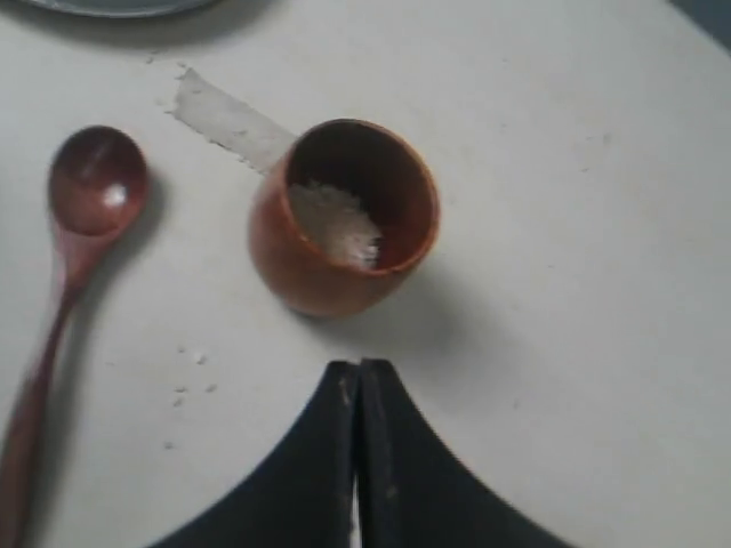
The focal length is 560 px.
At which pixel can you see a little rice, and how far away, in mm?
(334, 223), 268 mm

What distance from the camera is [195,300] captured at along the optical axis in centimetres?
25.7

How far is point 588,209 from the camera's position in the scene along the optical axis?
1.213 feet

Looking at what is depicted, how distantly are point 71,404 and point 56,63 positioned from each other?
0.158 metres

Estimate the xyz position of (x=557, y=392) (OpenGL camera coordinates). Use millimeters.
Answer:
(108, -79, -314)

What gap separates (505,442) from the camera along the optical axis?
0.292 metres

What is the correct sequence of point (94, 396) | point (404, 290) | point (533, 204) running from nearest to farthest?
1. point (94, 396)
2. point (404, 290)
3. point (533, 204)

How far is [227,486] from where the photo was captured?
0.784ft

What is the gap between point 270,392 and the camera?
0.842 feet

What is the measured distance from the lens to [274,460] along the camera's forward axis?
78 millimetres

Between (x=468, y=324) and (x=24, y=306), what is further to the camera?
(x=468, y=324)

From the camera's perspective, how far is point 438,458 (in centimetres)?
8.0

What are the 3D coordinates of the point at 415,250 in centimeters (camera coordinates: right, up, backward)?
(2.0, 0.0, -22.3)

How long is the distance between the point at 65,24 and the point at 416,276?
0.705 feet

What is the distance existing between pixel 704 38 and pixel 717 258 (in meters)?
0.195

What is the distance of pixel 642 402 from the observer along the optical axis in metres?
0.334

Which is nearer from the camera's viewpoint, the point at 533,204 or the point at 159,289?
the point at 159,289

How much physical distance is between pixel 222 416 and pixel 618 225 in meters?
0.279
